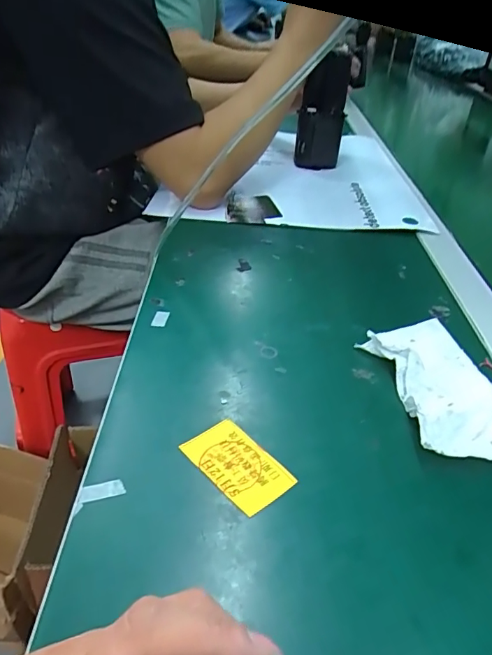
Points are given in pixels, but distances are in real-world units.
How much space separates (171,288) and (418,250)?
283mm

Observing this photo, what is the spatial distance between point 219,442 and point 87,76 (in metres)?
0.37

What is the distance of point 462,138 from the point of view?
1.42 m

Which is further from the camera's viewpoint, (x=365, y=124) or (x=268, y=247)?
(x=365, y=124)

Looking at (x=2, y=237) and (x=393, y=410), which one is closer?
(x=393, y=410)

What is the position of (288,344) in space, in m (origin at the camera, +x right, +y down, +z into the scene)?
(0.035, 0.014, 0.396)

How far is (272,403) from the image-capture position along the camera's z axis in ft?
1.12

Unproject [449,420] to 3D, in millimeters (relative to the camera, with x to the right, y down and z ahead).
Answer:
(133, 61, 313)

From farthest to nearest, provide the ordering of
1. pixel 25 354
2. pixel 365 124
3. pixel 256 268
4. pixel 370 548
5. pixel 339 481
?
pixel 365 124 > pixel 25 354 > pixel 256 268 > pixel 339 481 > pixel 370 548

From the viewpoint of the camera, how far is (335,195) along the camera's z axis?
654 millimetres

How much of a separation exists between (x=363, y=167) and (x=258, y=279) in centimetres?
36.8

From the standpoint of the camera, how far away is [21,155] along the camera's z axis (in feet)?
2.11

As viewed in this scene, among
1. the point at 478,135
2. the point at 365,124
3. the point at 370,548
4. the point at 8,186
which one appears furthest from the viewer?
the point at 478,135

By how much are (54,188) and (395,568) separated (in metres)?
0.62

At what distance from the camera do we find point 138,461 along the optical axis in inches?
11.57

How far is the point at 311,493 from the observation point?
0.927 ft

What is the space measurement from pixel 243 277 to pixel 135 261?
28.8 cm

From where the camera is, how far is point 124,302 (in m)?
0.73

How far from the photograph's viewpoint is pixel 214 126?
55.6 cm

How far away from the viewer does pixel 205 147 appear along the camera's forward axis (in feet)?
1.94

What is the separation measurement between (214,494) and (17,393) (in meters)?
0.74

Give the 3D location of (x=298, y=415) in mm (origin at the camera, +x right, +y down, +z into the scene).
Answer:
(37, 61, 335)
